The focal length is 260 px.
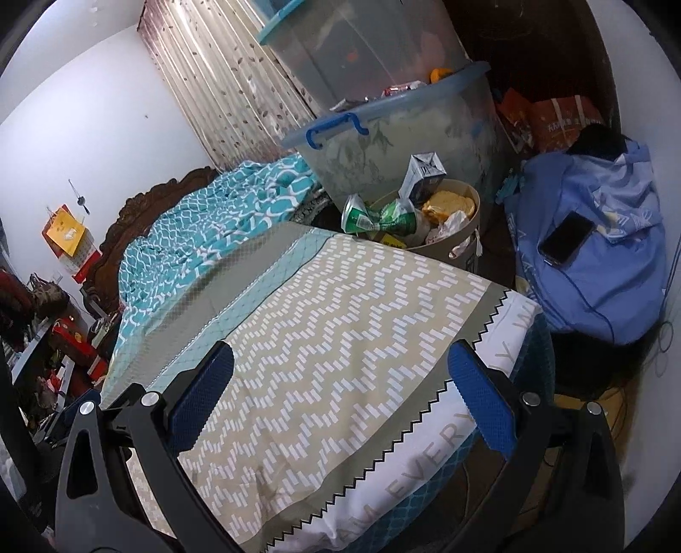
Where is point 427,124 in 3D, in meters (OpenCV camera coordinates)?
(0.150, -0.259, 0.385)

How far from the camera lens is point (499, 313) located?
7.61 inches

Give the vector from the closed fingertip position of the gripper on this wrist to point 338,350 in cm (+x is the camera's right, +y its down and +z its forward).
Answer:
(-0.3, 3.9, 12.3)

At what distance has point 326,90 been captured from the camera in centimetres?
50.5

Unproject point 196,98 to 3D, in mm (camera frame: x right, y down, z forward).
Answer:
(-1282, -1551, 1673)

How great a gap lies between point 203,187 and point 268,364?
2511mm

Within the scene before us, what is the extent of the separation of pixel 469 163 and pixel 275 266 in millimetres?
437

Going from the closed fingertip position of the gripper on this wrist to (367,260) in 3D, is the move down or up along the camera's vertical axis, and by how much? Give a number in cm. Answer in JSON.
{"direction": "up", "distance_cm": 5.4}

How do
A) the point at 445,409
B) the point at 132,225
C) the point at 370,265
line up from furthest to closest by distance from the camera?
the point at 132,225 → the point at 370,265 → the point at 445,409

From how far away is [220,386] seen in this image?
0.304ft

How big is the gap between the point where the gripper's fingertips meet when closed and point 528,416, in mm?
93

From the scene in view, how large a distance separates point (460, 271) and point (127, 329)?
3.721ft

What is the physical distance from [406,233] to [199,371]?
0.332m

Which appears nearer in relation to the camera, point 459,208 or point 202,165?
point 459,208

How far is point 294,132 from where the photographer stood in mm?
580

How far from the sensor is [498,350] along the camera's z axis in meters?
0.172

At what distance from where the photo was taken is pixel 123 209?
1711 millimetres

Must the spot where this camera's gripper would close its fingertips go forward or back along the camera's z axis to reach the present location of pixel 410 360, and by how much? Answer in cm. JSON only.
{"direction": "forward", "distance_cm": 7.7}

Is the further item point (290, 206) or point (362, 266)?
point (290, 206)

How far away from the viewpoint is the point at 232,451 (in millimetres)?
202

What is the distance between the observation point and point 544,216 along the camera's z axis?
0.467m

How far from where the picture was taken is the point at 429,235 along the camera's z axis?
1.256 feet

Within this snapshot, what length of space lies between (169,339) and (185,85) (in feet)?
7.887

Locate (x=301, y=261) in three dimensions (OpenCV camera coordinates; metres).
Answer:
(-0.065, -0.020, 0.432)

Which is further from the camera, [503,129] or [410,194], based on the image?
[503,129]

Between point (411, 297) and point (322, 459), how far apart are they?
0.174 meters

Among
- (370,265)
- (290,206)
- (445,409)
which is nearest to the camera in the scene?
(445,409)
